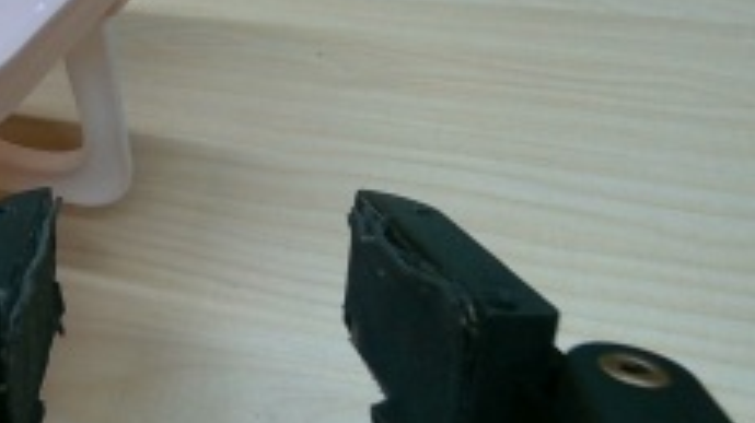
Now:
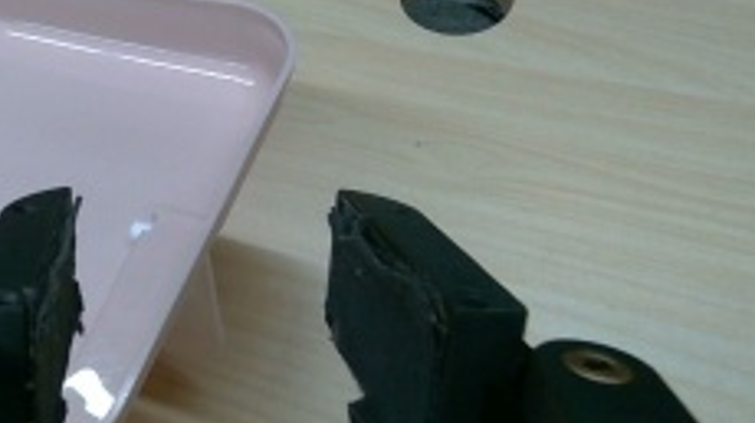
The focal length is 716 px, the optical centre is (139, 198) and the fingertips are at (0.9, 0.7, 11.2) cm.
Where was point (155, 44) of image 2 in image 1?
out of view
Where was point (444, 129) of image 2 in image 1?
[342, 43]
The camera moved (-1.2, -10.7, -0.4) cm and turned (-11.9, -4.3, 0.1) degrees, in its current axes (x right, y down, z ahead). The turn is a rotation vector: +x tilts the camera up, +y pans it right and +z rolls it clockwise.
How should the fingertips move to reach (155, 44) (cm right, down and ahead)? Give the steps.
Match in image 1: out of view, so can't triangulate
Depth by eye ≈ 24.4 cm
Right of the camera = (x − centre x) × depth ÷ focal length = (155 − 139) × 24.4 ÷ 716 = 0.5 cm
Down from the camera = (y − centre y) × depth ÷ focal length = (44 − 198) × 24.4 ÷ 716 = -5.2 cm
Offset = (right, down, depth) − fingertips = (0.5, -5.2, 24.4) − (0.9, 0.7, 11.2) = (-0.4, -5.9, 13.2) cm
Is that point where the fingertips would close? no
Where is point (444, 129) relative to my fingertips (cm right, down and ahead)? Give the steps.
Match in image 1: (342, 43)
Lens distortion: small
With the camera's turn undone = (342, 43) rotated by (11.9, 4.3, -0.1) degrees = (418, -129)
Disparity in y = -129 − 129 = -258 px
Pixels from centre = -129 − 198 = -327 px
Depth = (focal length × move down − pixels from centre × move ahead) ÷ disparity = (716 × (-10.7) − (-327) × (-0.4)) ÷ (-258) = (-7661.2 − 130.8) ÷ (-258) = -7792 ÷ (-258) = 30.2 cm
Right of the camera = (x − centre x) × depth ÷ focal length = (444 − 139) × 30.2 ÷ 716 = 12.9 cm
Down from the camera = (y − centre y) × depth ÷ focal length = (129 − 198) × 30.2 ÷ 716 = -2.9 cm
Offset = (right, down, depth) − fingertips = (12.9, -2.9, 30.2) − (0.9, 0.7, 11.2) = (12.0, -3.6, 19.0) cm
Is that point where the fingertips would close? no
